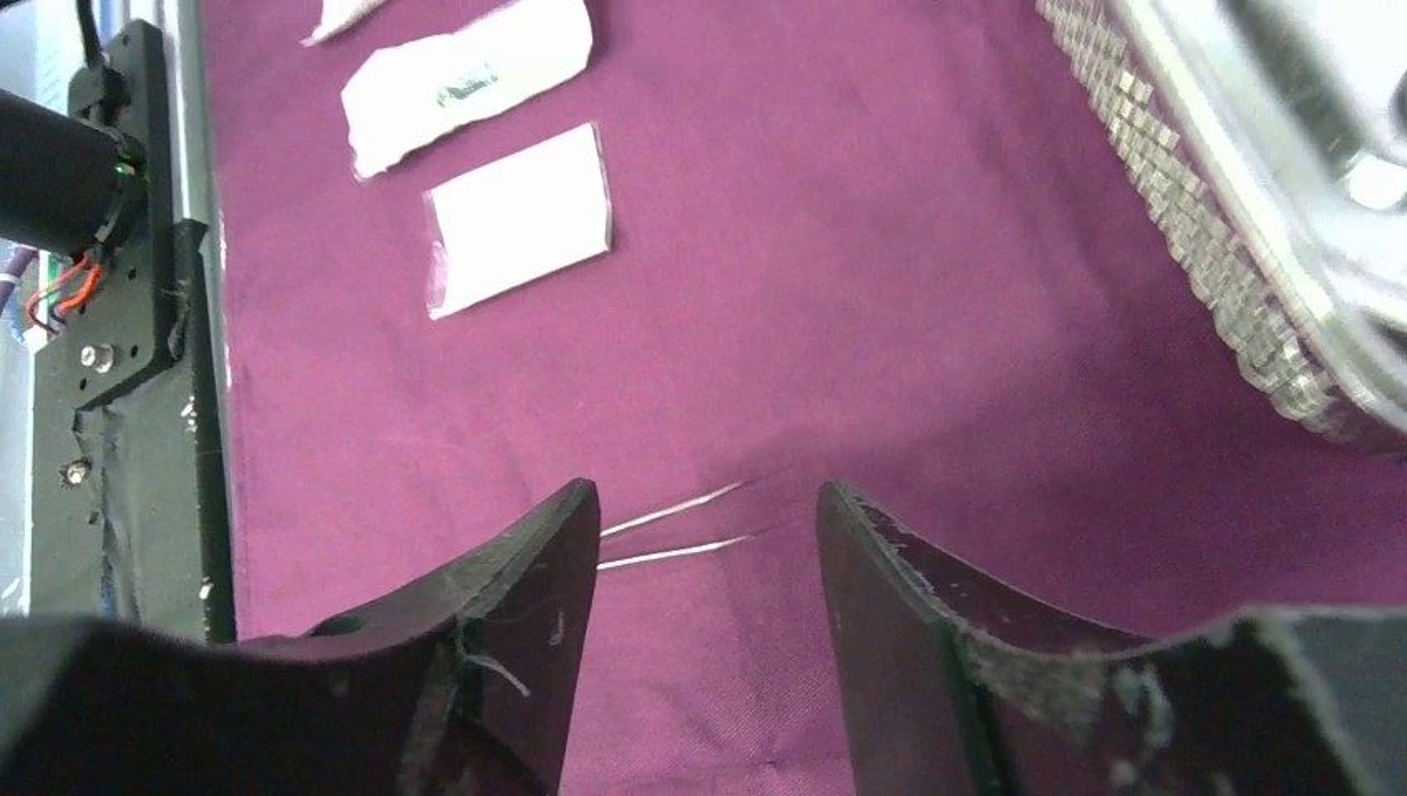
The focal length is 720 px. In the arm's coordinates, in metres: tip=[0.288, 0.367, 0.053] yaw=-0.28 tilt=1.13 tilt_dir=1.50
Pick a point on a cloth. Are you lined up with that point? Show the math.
Cloth: pixel (886, 310)
Spot straight below the gripper: (775, 508)
Offset right in the image ≈ 0.032 m
Offset up in the image ≈ 0.049 m
Image right, in the arm's axes = (cos(yaw), sin(yaw)) = (cos(-0.28), sin(-0.28)) = (0.961, -0.276)
Image up, in the arm's axes = (-sin(yaw), cos(yaw)) = (0.276, 0.961)
Move = offset right × image right + offset up × image up = 0.032 × (0.961, -0.276) + 0.049 × (0.276, 0.961) = (0.044, 0.038) m
Target = tip + move = (0.288, 0.367) + (0.044, 0.038) = (0.332, 0.405) m
Length of the move = √(0.044² + 0.038²) = 0.058 m
Lined up (within 0.02 m)? 0.058 ≥ 0.02, so no
